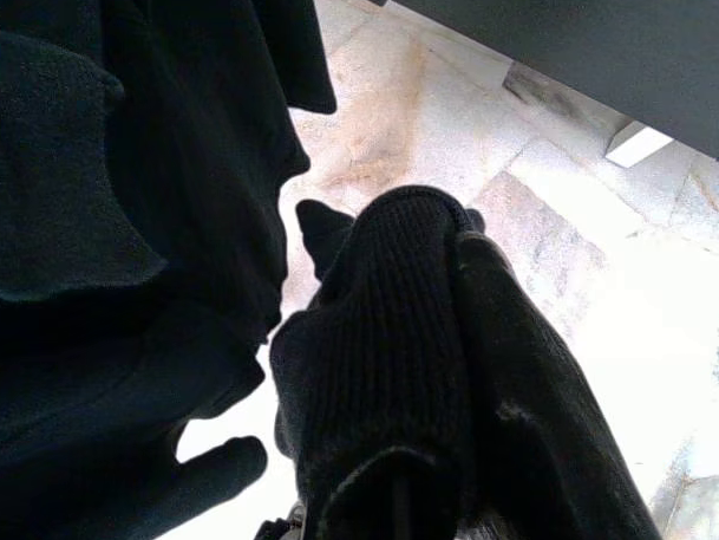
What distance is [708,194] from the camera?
713 millimetres

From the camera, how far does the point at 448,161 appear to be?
0.701m

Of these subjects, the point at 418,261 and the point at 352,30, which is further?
the point at 352,30

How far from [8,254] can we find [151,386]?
0.223 feet

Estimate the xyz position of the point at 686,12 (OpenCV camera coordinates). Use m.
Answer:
(0.228, -0.179, 0.331)

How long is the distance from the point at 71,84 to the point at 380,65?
0.689 m

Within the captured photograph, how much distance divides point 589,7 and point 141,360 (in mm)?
408

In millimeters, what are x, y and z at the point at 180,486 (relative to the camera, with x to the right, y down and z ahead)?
(-64, 77, 172)

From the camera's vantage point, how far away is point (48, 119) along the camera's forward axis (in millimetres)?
87

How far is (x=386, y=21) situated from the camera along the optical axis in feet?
2.381

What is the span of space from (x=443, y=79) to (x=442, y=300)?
725mm

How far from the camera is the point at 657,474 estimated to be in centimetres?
66.0

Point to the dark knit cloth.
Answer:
(385, 343)

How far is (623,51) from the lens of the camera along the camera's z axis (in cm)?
39.4

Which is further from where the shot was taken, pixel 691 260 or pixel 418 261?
pixel 691 260

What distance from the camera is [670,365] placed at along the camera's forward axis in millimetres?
679

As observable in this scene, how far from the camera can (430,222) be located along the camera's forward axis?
75 millimetres
